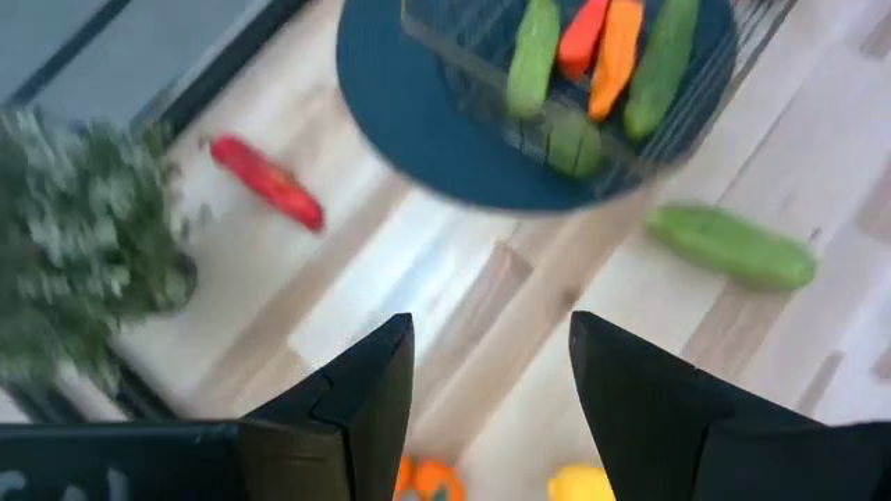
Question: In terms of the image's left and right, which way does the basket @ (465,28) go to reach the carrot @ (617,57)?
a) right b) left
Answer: a

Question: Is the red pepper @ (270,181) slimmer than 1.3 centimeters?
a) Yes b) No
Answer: b

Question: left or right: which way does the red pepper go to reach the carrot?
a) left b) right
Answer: b

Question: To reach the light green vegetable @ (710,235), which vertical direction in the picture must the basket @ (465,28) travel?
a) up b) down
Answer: b

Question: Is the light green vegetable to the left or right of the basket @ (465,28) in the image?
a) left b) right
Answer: b

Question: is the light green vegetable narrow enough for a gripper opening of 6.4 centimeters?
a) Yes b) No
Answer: a

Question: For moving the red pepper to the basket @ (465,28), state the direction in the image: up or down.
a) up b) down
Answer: a

